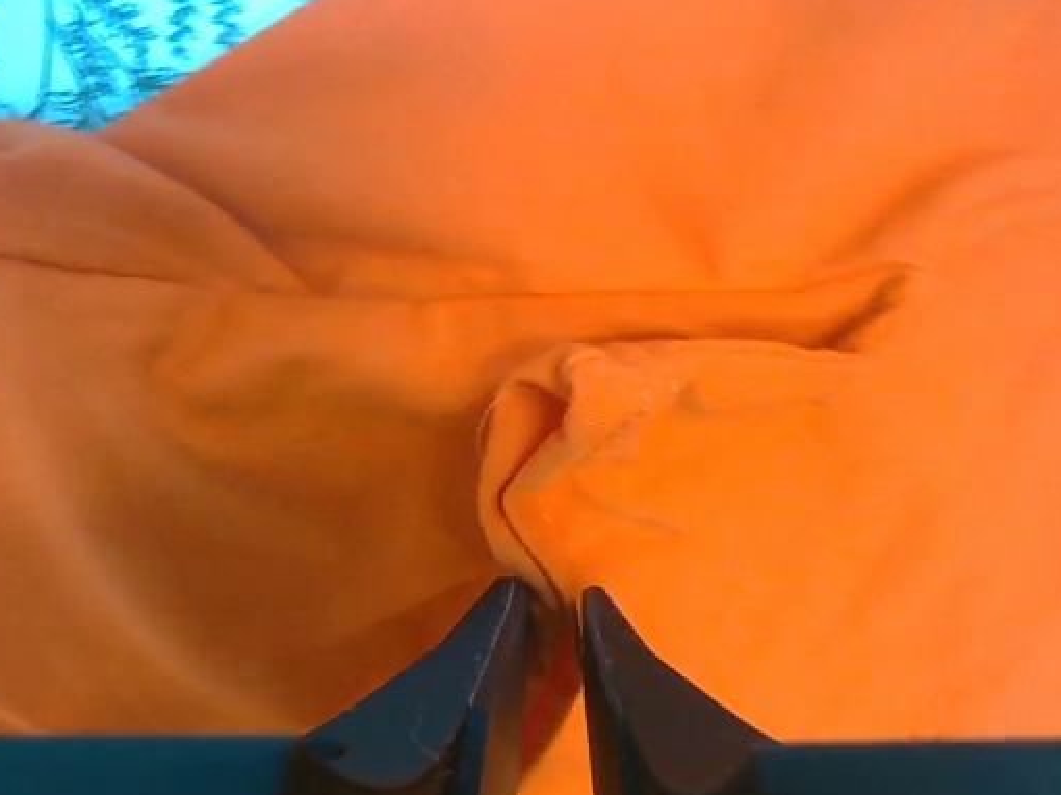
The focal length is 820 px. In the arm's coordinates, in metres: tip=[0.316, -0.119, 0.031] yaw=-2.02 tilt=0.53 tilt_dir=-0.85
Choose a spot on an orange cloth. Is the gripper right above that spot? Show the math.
Orange cloth: pixel (801, 321)
Going straight down, the gripper lands at: (547, 597)
Error right in the image ~ 0.048 m
Error up in the image ~ 0.048 m
Image right, in the arm's axes = (cos(yaw), sin(yaw)) = (cos(-2.02), sin(-2.02)) = (-0.434, -0.901)
Image up, in the arm's axes = (-sin(yaw), cos(yaw)) = (0.901, -0.434)
Move = error right * image right + error up * image up = 0.048 * (-0.434, -0.901) + 0.048 * (0.901, -0.434) = (0.022, -0.064) m
Target = tip + move = (0.316, -0.119) + (0.022, -0.064) = (0.338, -0.183) m
Distance to move = sqrt(0.022**2 + (-0.064)**2) = 0.068 m
Lined up (within 0.02 m)? 0.068 >= 0.02, so no
